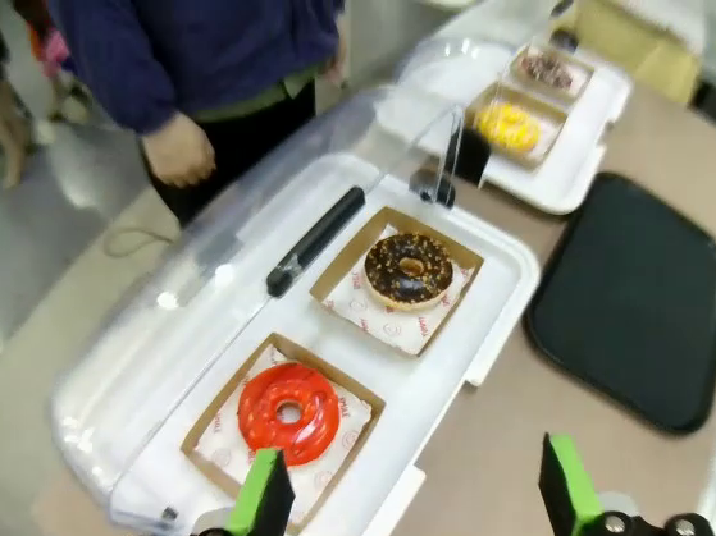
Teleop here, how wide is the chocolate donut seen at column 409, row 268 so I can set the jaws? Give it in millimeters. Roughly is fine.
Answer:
about 91 mm
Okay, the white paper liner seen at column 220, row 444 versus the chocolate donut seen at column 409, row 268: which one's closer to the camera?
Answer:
the white paper liner
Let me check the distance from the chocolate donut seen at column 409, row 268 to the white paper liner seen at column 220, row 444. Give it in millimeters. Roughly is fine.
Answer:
about 263 mm
